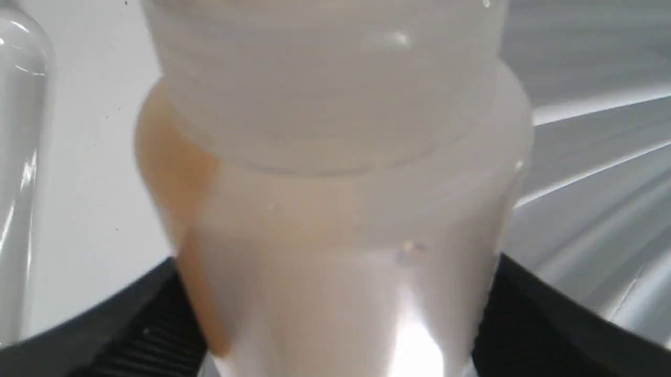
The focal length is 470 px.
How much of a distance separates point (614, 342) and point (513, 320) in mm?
21

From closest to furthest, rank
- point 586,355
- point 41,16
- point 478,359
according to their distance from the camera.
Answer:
1. point 586,355
2. point 478,359
3. point 41,16

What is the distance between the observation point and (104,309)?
0.082m

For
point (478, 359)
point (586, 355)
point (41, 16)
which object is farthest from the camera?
point (41, 16)

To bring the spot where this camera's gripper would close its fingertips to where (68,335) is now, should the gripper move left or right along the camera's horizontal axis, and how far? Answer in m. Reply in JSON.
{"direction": "left", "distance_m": 0.043}

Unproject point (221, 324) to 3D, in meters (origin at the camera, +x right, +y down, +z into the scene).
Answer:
(-0.023, 0.029, 0.093)

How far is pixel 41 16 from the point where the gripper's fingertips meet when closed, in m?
0.199

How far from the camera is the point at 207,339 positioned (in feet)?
0.338

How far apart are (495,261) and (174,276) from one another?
0.069 meters

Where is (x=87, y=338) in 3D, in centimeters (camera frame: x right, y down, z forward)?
(-3.8, 2.4, 7.1)

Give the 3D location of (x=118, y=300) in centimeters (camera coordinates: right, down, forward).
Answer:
(-4.0, 2.3, 8.6)

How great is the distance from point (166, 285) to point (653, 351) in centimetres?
8.3

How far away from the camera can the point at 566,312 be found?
0.083m

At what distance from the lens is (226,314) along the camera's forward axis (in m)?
0.090

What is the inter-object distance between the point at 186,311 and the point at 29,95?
183 mm

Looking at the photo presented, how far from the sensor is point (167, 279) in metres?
0.094

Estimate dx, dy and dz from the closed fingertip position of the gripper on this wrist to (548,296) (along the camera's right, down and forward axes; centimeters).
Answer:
(3.8, -0.4, -3.2)

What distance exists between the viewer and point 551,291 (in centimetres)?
9.2

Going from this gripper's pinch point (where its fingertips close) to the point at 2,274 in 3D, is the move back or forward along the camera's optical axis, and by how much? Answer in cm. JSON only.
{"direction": "forward", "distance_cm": 12.9}

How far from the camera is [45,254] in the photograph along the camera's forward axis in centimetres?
26.1

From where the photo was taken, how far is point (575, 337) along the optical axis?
74mm

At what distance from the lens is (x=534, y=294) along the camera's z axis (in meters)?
0.089

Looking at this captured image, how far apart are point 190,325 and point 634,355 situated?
82 mm

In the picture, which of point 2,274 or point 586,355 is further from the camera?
point 2,274

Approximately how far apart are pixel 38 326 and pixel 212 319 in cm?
23.9

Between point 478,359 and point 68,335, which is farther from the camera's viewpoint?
point 478,359
